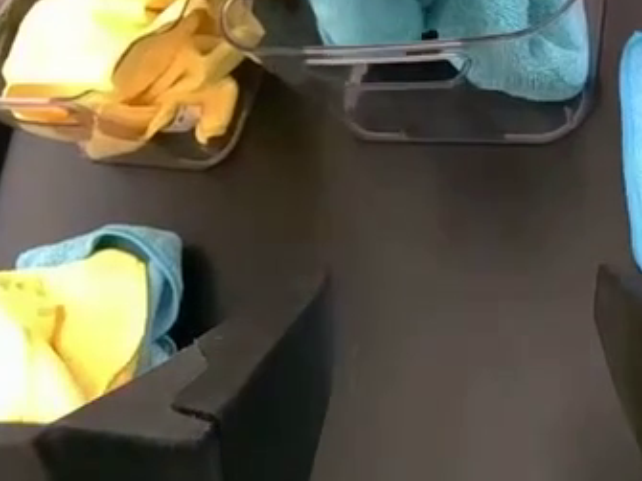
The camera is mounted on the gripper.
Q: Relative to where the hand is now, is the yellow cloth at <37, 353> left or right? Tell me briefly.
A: Left, judging by the image.
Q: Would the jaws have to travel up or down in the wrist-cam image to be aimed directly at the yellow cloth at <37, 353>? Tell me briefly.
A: Go down.
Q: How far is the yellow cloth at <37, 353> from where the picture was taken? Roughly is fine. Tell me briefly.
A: It's about 11 inches away.
